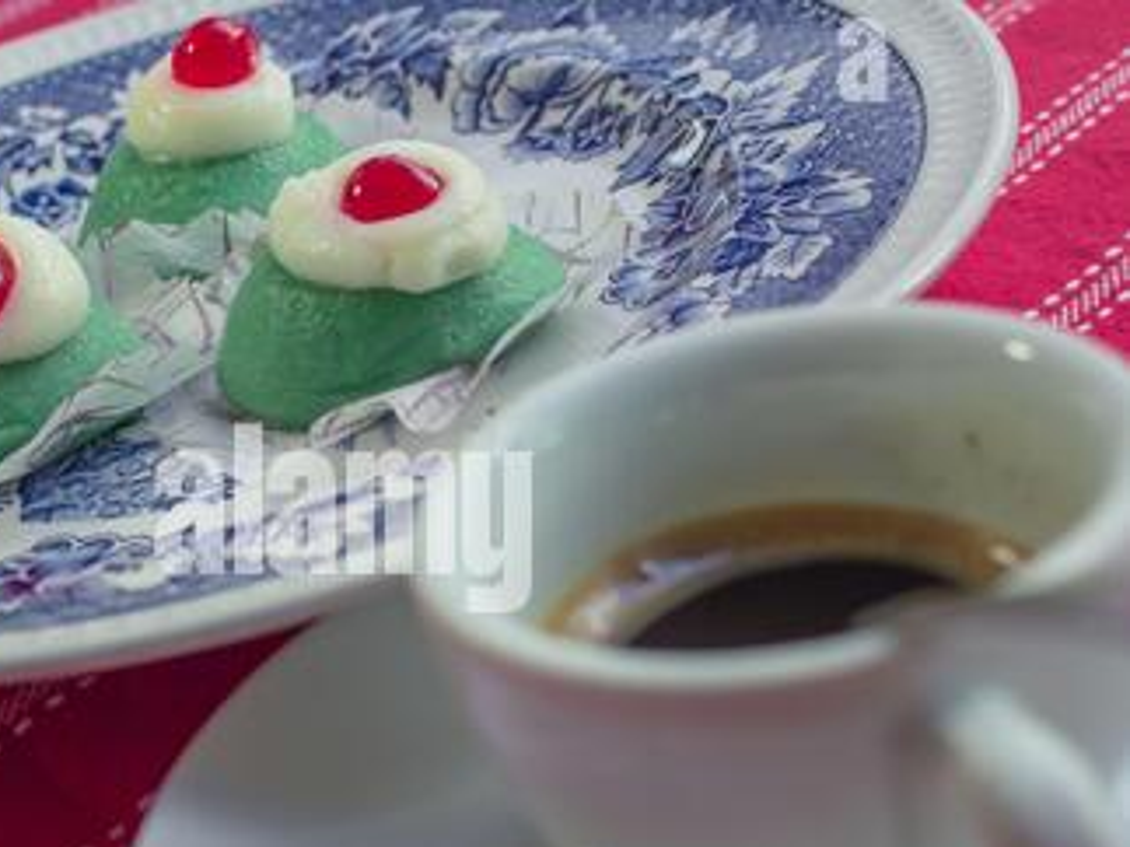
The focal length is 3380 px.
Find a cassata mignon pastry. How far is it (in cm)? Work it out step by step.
Position in the image: (376, 281)
Edges: (218, 376), (502, 208)
Size in pixels = sqrt((502 - 218)^2 + (376 - 208)^2) = 330 px
Actual size ≈ 4.9 cm
Depth = focal length * actual size / size in pixels = 3380 * 4.9 / 330 = 50.2 cm
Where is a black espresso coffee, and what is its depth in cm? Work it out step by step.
Position in the image: (778, 575)
Edges: (554, 614), (1016, 544)
Size in pixels = sqrt((1016 - 554)^2 + (614 - 544)^2) = 467 px
Actual size ≈ 5.2 cm
Depth = focal length * actual size / size in pixels = 3380 * 5.2 / 467 = 37.6 cm
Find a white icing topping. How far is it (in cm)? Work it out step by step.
Position in the image: (397, 239)
Edges: (267, 232), (505, 218)
Size in pixels = sqrt((505 - 267)^2 + (232 - 218)^2) = 238 px
Actual size ≈ 3.5 cm
Depth = focal length * actual size / size in pixels = 3380 * 3.5 / 238 = 49.7 cm
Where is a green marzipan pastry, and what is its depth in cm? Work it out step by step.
Position in the image: (365, 334)
Edges: (218, 369), (561, 285)
Size in pixels = sqrt((561 - 218)^2 + (369 - 285)^2) = 353 px
Actual size ≈ 5.3 cm
Depth = focal length * actual size / size in pixels = 3380 * 5.3 / 353 = 50.7 cm
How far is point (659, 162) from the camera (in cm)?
52.5
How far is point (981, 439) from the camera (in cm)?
37.6
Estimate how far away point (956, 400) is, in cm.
37.6
